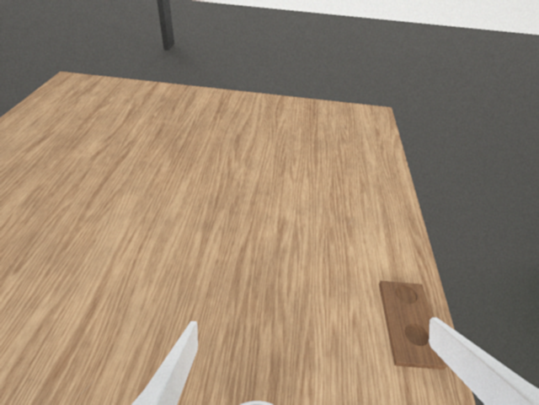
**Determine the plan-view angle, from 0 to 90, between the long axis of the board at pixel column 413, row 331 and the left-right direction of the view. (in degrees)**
87 deg

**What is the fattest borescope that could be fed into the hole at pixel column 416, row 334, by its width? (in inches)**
1.2 inches

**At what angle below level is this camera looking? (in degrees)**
43 deg

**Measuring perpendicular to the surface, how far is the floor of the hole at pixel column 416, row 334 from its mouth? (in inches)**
0.3 inches

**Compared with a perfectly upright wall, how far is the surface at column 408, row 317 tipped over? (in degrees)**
90 deg

